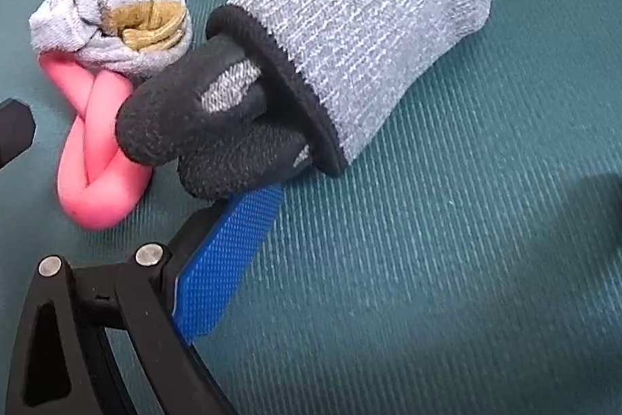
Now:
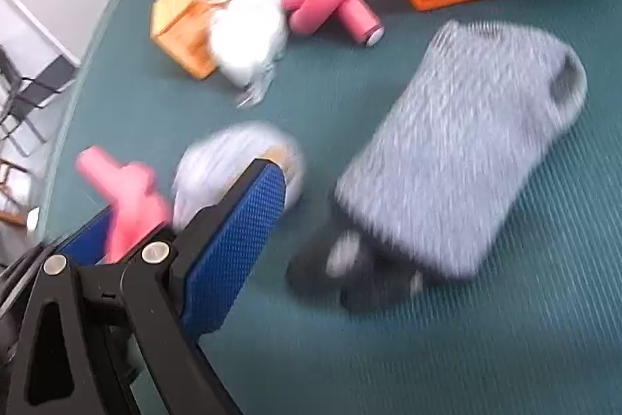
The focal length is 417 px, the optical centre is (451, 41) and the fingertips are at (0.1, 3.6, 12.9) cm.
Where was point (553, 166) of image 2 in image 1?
[446, 65]
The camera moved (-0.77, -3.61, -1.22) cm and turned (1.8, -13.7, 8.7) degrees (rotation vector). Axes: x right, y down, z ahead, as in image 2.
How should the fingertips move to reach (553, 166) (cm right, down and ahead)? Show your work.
Same point in image 1: (446, 65)
Lens distortion: small
Without the rotation = (446, 65) rotated by (-1.8, 13.7, -8.7) degrees = (552, 72)
Parallax in y = 72 − 166 = -94 px
Pixels from centre = 72 − 41 = 31 px
Depth = (focal length × move down − pixels from centre × move ahead) ÷ parallax = (417 × (-3.61) − 31 × (-1.22)) ÷ (-94) = (-1505.37 − (-37.82)) ÷ (-94) = -1467.55 ÷ (-94) = 15.6 cm
Right of the camera ≈ 4.0 cm
Down from the camera ≈ 4.9 cm
Offset = (right, down, depth) − fingertips = (4.0, 4.9, 15.6) − (0.1, 3.6, 12.9) = (3.9, 1.3, 2.7) cm
Between the fingers? no
